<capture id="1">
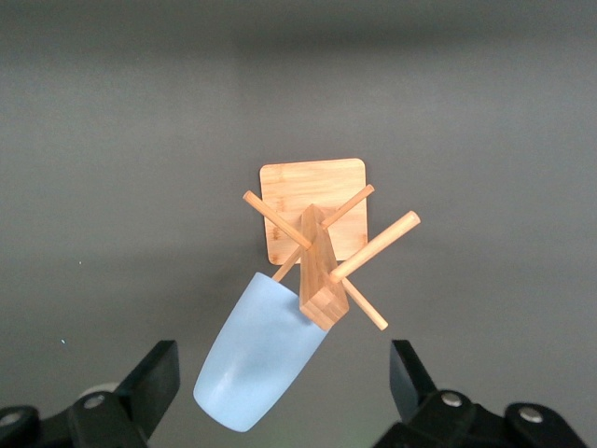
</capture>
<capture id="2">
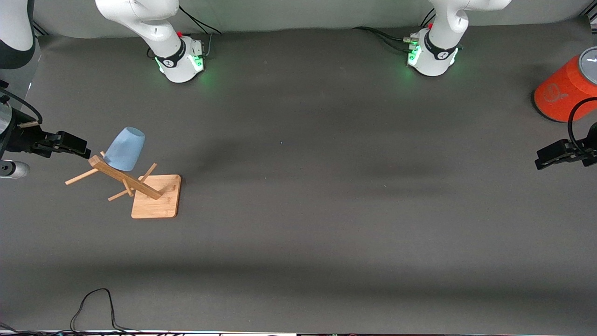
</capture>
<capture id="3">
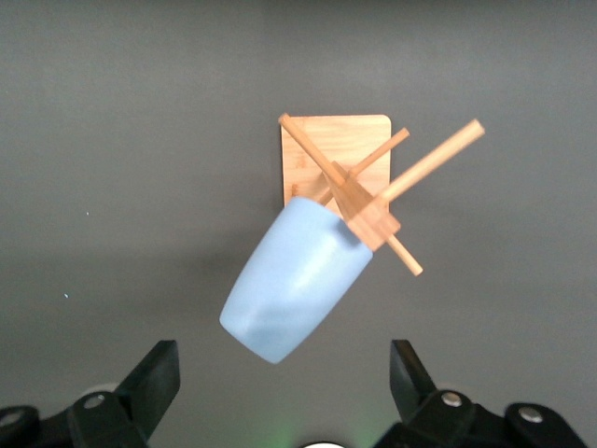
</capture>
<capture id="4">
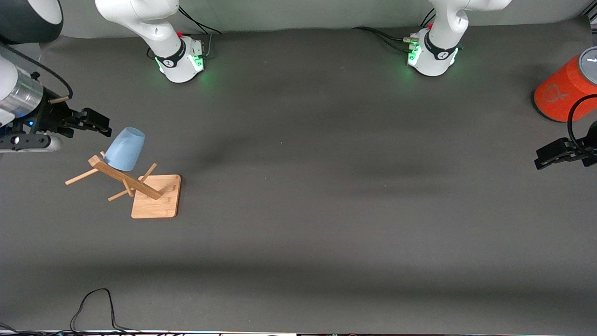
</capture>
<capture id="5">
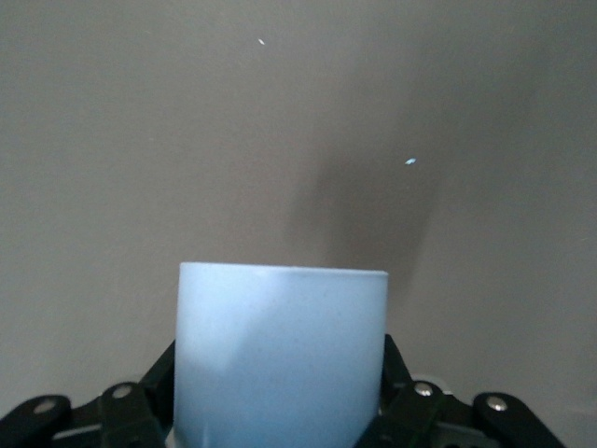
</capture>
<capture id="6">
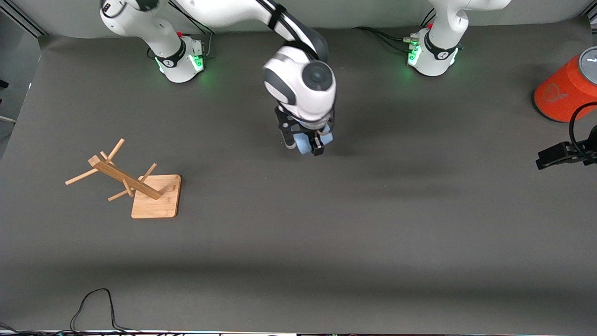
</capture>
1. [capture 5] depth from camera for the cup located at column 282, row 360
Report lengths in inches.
3.9 inches
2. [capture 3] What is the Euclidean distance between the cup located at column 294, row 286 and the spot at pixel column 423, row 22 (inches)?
18.3 inches
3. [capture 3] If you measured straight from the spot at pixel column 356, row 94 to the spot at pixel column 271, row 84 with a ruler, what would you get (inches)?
5.0 inches
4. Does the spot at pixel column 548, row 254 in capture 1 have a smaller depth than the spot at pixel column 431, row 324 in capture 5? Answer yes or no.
no
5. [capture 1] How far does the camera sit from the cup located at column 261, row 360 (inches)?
10.3 inches
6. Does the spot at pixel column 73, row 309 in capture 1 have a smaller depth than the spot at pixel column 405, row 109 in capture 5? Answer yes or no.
no
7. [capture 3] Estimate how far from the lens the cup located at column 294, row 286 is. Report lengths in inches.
9.5 inches
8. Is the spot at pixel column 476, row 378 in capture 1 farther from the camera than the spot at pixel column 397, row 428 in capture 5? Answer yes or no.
yes
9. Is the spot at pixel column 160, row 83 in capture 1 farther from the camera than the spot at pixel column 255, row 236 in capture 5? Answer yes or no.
yes
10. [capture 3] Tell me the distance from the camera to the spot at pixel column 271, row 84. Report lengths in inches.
20.9 inches
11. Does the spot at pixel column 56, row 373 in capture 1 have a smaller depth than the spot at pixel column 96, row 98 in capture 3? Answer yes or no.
no
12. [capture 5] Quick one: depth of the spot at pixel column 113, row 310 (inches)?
11.3 inches
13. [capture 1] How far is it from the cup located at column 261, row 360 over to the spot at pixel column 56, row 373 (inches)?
23.0 inches
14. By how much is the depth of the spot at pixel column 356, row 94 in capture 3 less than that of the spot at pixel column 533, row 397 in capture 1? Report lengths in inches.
4.8 inches
